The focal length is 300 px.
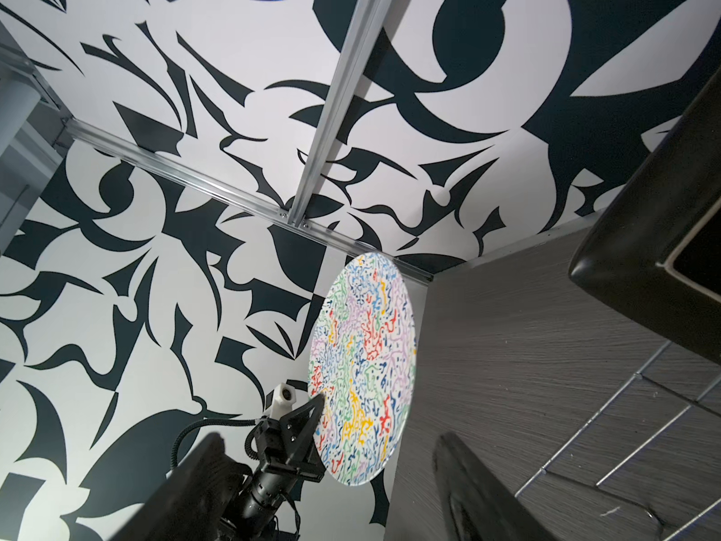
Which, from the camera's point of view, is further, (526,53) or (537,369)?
(537,369)

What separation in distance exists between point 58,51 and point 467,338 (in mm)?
865

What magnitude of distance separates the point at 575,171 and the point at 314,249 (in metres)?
0.555

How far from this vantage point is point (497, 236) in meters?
0.632

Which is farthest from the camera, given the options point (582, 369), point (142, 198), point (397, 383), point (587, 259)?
point (142, 198)

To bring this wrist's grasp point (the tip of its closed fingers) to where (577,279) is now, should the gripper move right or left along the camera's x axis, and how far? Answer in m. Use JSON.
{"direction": "right", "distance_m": 0.157}

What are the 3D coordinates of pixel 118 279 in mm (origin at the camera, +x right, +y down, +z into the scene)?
(-535, 18, 617)

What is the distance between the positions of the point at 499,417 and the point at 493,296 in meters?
0.202

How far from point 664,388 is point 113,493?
0.868 meters

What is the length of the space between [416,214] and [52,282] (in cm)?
76.9

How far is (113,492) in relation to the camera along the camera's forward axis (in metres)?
0.541

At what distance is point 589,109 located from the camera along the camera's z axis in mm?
372

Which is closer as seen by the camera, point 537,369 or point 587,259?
point 587,259

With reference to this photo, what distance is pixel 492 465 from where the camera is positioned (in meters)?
0.478

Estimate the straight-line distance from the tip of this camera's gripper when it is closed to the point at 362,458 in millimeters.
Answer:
256

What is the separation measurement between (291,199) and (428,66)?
0.425 meters

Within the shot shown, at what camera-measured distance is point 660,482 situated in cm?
31.7

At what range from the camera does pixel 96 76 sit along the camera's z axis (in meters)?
0.489

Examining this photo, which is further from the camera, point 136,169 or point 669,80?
point 136,169

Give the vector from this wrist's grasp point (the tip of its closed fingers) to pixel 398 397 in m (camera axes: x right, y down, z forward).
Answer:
(0.044, 0.060, 0.194)

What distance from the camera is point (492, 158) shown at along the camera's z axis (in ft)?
1.531

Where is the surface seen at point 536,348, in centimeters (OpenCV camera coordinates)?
(26.1, 11.0, 48.2)

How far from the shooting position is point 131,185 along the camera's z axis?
668 millimetres

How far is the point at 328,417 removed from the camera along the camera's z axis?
1.315ft

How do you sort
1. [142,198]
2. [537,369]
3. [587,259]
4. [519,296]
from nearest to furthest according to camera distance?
[587,259]
[537,369]
[519,296]
[142,198]

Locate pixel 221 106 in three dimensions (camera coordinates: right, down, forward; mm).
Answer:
(-235, -257, 488)

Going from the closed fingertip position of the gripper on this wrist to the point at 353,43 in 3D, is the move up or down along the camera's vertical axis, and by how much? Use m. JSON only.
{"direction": "up", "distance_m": 0.274}
